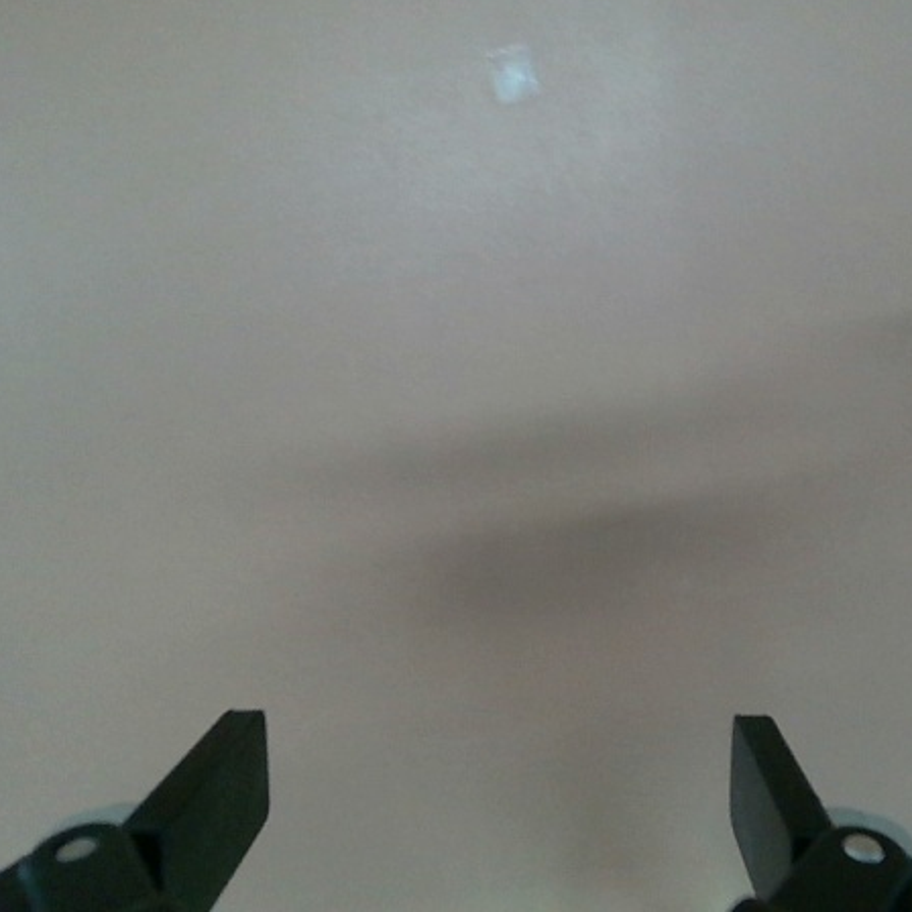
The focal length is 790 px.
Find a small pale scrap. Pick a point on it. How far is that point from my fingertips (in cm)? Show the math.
Where the fingertips would meet: pixel (502, 730), depth ≈ 16.4 cm
Small pale scrap: pixel (516, 82), depth ≈ 47.2 cm
Ahead = object depth − fingertip depth = 47.2 − 16.4 = 30.8 cm
Right of the fingertips ≈ -1.1 cm
Down from the fingertips ≈ -27.2 cm
Distance = √(ahead² + right² + down²) = √(30.8² + (-1.1)² + (-27.2)²) = 41.1 cm
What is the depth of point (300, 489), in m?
0.527
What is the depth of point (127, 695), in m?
0.559
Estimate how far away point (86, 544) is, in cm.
53.5
